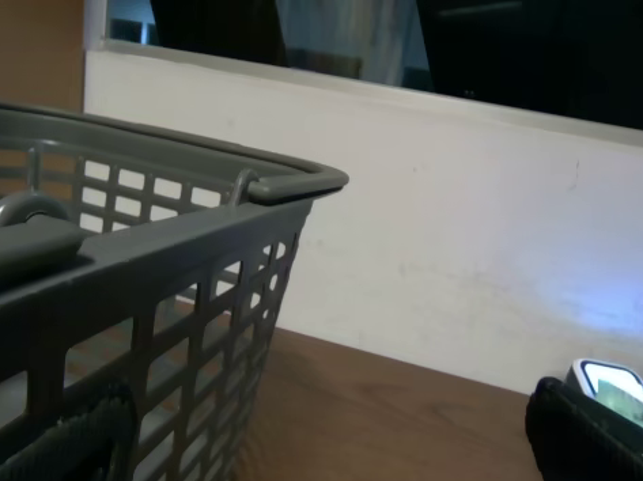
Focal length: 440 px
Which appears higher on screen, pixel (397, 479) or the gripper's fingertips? The gripper's fingertips.
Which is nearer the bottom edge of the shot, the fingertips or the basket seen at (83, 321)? The fingertips.
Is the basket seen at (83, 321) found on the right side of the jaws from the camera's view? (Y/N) N.
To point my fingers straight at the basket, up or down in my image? Up.
